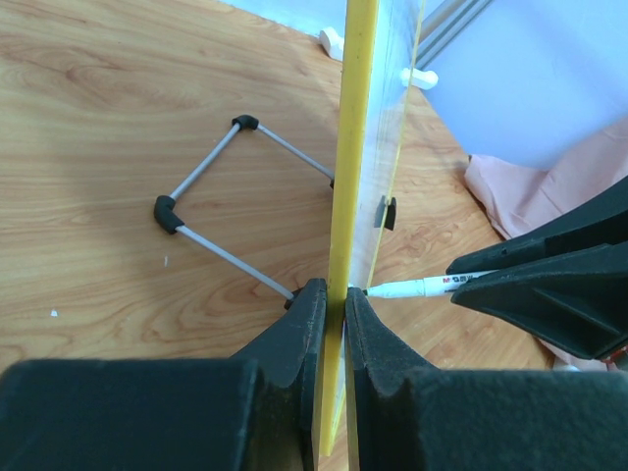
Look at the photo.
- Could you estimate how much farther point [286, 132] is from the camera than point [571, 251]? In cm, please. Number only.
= 20.7
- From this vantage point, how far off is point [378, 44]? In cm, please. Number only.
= 9.7
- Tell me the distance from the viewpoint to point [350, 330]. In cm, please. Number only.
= 9.8
